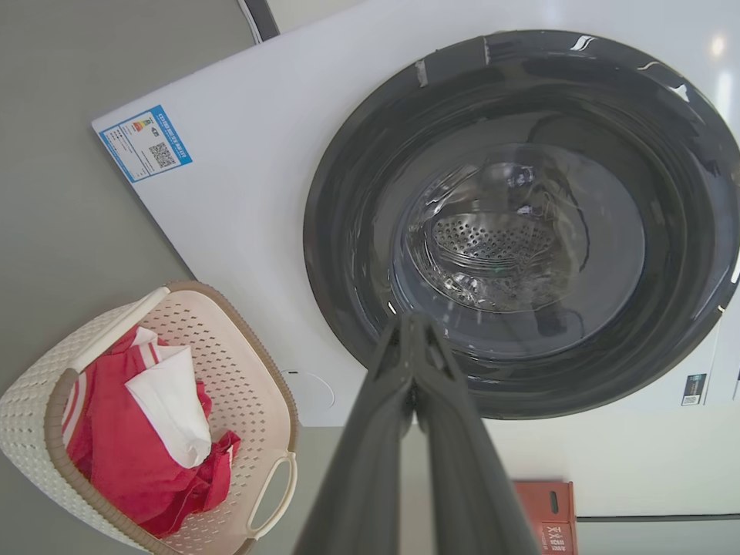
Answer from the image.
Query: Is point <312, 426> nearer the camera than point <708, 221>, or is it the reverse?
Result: point <708, 221>
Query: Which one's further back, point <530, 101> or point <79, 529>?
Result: point <79, 529>
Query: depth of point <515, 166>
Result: roughly 44.0 centimetres
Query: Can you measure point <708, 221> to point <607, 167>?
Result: roughly 13.2 centimetres
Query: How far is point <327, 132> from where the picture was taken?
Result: roughly 44.6 centimetres
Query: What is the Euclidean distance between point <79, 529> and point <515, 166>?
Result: roughly 67.5 centimetres
